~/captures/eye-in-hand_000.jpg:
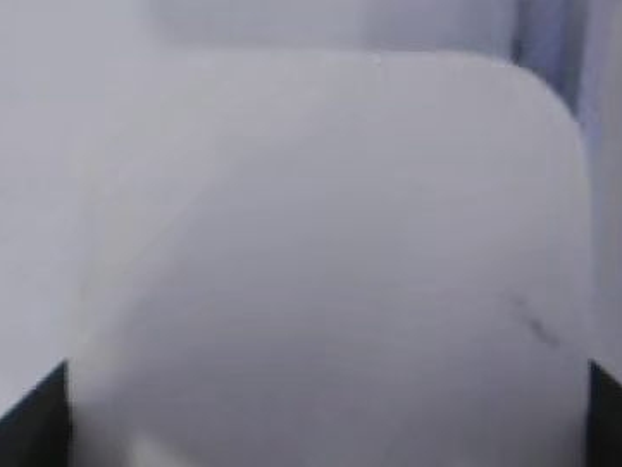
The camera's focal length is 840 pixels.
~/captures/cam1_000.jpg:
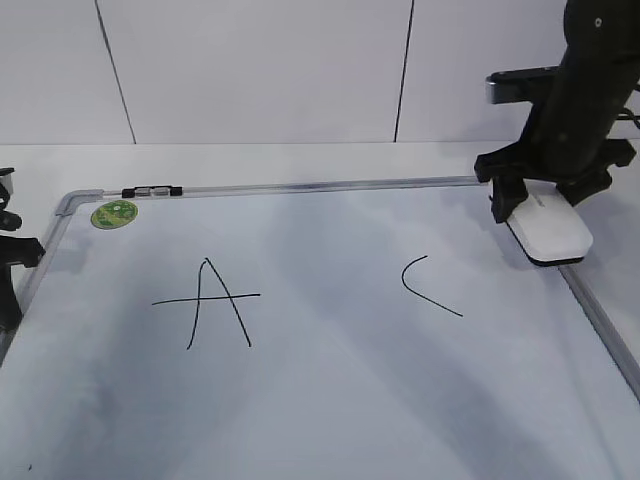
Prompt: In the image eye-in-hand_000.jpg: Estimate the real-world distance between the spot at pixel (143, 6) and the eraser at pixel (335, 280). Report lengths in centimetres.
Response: 9.5 cm.

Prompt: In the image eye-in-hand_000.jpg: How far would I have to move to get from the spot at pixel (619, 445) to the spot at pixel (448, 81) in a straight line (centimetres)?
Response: 4.5 cm.

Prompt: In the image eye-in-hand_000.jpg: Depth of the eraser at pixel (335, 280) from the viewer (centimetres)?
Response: 9.9 cm.

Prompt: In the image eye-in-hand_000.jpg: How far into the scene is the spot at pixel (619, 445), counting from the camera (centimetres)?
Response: 9.1 cm.

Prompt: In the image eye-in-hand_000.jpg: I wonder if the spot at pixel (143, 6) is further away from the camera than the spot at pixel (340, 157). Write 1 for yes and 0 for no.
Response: 1

